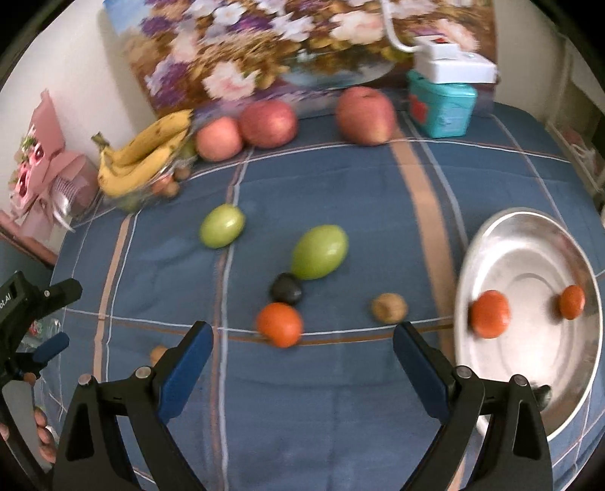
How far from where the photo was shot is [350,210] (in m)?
0.221

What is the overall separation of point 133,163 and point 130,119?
7.29 inches

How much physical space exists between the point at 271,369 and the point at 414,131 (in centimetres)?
33.8

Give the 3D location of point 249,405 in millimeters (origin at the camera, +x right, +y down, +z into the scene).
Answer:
(-44, 123, 167)

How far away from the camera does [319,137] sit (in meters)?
0.288

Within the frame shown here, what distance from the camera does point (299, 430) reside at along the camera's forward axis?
0.493 feet

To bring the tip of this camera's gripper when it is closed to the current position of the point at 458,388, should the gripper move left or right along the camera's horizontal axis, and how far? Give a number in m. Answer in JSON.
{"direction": "right", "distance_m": 0.053}

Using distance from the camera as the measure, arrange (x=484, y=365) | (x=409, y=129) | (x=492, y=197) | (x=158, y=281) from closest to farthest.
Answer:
(x=484, y=365), (x=492, y=197), (x=158, y=281), (x=409, y=129)

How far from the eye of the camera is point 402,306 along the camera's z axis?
0.161m

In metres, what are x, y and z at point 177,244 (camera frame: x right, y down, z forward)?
(-0.151, -0.019, 0.257)

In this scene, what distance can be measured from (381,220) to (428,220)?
47mm

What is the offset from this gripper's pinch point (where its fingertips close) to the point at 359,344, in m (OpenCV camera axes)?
(0.045, 0.030, 0.043)

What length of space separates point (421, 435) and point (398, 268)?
0.478 feet

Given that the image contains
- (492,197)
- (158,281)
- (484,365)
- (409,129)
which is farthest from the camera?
(409,129)

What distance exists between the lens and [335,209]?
226mm

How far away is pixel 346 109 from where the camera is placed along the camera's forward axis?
0.228 m

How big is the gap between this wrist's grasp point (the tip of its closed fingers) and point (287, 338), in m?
0.043

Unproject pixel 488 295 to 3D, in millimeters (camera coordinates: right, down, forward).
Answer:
(149, 28, 139)

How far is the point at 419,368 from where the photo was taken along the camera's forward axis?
0.077 m

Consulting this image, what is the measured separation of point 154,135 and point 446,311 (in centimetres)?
40.7

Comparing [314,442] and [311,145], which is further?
[311,145]

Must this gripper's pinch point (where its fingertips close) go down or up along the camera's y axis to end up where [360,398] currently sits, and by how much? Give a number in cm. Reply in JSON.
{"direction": "down", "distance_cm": 7.1}

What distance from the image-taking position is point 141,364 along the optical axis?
7.89 inches

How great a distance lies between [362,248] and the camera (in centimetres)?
20.4

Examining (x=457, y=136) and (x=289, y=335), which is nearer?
(x=289, y=335)

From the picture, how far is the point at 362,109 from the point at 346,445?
329 millimetres
